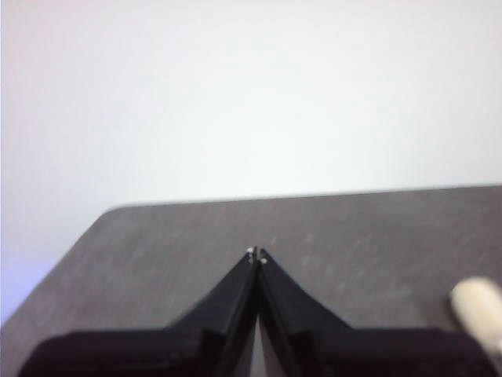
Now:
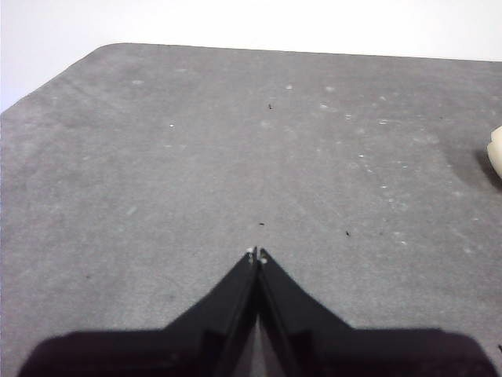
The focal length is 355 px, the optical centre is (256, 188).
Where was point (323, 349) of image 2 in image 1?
on the gripper
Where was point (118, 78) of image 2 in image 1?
[122, 251]
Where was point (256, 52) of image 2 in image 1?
[242, 203]
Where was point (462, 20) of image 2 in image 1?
[414, 159]
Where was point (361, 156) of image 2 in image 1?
hidden
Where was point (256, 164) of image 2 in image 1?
hidden
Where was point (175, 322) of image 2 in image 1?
on the gripper
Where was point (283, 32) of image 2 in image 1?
[263, 185]
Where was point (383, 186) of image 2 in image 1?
hidden
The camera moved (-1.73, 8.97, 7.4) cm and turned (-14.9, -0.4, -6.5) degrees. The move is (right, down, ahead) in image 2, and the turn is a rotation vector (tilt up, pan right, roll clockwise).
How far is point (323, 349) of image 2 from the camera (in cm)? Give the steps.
Same point in image 1: it moves with the camera, so can't triangulate
Depth by eye ≈ 5.3 cm
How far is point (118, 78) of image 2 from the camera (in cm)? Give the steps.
Same point in image 1: (122, 251)
Lens distortion: small
Corrected for the turn = (122, 251) rotated by (14.9, 0.4, 6.5) degrees = (125, 143)
Disparity in y = 143 - 78 = 65 px
Pixels from centre = 143 - 188 = -45 px
Depth = (focal length · move down - pixels from centre · move ahead) / disparity = (355 · 8.97 - (-45) · 7.4) / 65 = (3184.35 - (-333)) / 65 = 3517.35 / 65 = 54.1 cm
